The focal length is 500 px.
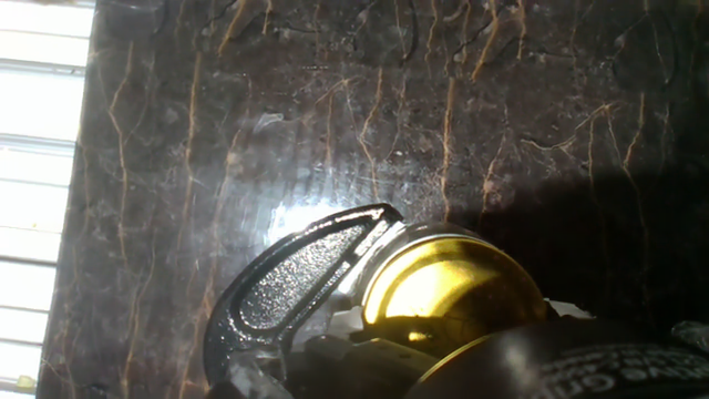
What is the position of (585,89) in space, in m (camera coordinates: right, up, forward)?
(0.125, 0.064, 0.282)

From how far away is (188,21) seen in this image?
291 mm

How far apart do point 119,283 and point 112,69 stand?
122 millimetres

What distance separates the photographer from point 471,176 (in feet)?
0.922

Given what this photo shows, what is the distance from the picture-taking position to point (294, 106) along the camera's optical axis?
286mm

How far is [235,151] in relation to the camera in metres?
0.285

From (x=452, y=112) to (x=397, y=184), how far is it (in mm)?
51

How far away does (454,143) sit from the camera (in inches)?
11.11

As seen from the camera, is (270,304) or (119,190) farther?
(119,190)

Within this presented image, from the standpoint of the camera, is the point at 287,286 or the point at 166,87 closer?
the point at 287,286

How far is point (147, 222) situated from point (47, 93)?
3.77 inches

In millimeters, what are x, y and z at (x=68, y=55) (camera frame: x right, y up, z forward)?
(-170, 85, 291)

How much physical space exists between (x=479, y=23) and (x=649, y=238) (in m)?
0.152

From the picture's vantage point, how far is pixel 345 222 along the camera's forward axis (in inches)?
10.54

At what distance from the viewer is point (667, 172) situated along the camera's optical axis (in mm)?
278

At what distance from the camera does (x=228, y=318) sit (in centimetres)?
26.7

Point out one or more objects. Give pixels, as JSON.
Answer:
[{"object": "lid", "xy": [449, 294]}]
